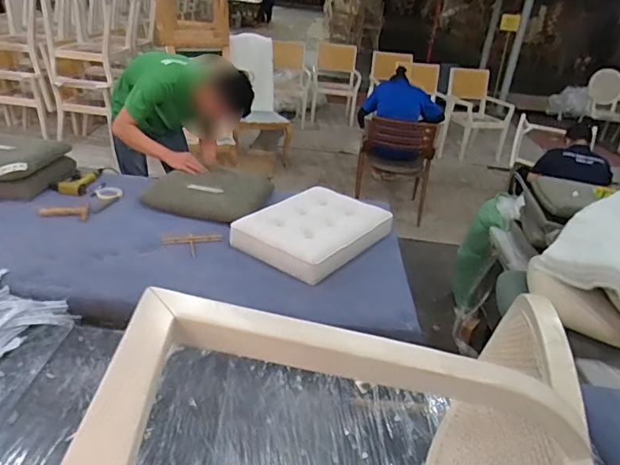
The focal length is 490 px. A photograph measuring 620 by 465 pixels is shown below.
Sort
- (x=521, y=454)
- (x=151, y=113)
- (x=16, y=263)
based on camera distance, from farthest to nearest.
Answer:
1. (x=151, y=113)
2. (x=16, y=263)
3. (x=521, y=454)

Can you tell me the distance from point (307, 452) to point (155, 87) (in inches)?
77.29

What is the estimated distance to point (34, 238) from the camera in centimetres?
172.4

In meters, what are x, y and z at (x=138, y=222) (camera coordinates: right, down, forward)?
(-0.660, -0.038, 1.901)

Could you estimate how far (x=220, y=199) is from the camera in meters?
2.034

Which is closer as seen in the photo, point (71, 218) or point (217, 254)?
point (217, 254)

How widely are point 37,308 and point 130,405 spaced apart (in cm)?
119.9

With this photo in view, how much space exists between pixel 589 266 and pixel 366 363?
4.746 ft

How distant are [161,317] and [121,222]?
5.275 ft

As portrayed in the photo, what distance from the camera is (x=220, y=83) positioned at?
91.81 inches

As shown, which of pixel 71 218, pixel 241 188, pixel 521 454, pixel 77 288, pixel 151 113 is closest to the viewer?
pixel 521 454

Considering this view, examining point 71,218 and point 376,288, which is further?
point 71,218

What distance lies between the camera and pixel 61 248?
5.621ft

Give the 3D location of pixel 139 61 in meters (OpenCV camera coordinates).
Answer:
(-0.846, -0.852, 2.458)

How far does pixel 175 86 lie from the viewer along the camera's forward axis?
238.5 cm

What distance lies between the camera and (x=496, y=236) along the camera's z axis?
8.182 ft

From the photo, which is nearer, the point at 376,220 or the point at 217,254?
the point at 217,254

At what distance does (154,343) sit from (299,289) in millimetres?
1227

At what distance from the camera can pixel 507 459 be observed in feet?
2.230

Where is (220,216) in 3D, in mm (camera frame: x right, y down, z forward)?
(-351, -63, 1931)

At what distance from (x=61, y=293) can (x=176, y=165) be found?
93.5cm

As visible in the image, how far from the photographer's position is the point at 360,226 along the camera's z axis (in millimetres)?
1865

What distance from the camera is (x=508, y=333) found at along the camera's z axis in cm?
84.6
